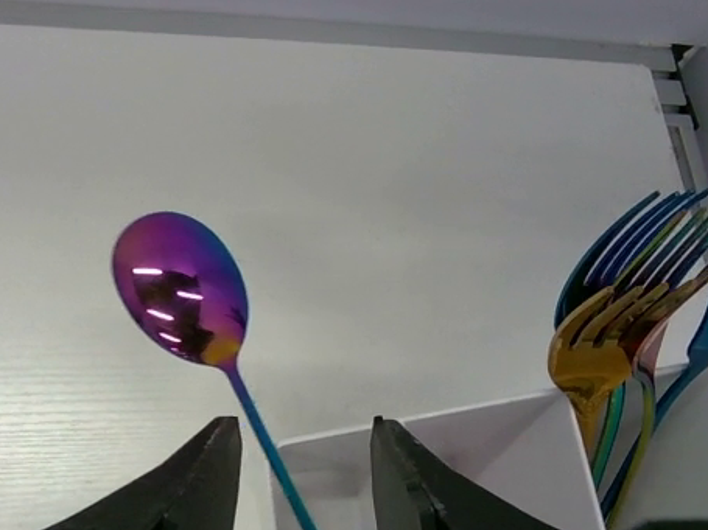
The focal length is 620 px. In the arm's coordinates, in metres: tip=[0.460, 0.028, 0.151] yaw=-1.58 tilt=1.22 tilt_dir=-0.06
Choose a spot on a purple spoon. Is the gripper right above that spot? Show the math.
Purple spoon: pixel (178, 278)
Going straight down, the gripper lands at: (278, 479)
Offset right in the picture ≈ -0.036 m
Offset up in the picture ≈ 0.055 m
Picture right, in the arm's axes = (cos(yaw), sin(yaw)) = (cos(-1.58), sin(-1.58)) = (-0.009, -1.000)
Picture up, in the arm's axes = (-sin(yaw), cos(yaw)) = (1.000, -0.009)
Move = offset right × picture right + offset up × picture up = -0.036 × (-0.009, -1.000) + 0.055 × (1.000, -0.009) = (0.055, 0.036) m
Goal = tip + move = (0.460, 0.028) + (0.055, 0.036) = (0.515, 0.064) m
Length of the move = √(0.055² + 0.036²) = 0.066 m
Lined up (within 0.02 m)? 0.066 ≥ 0.02, so no
